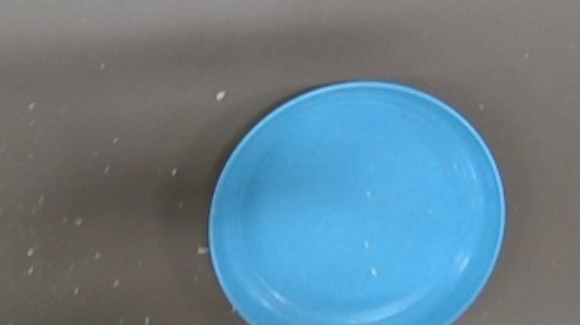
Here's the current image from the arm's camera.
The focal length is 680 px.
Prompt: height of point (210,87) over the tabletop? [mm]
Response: 0 millimeters

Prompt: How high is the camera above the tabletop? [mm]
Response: 440 millimeters

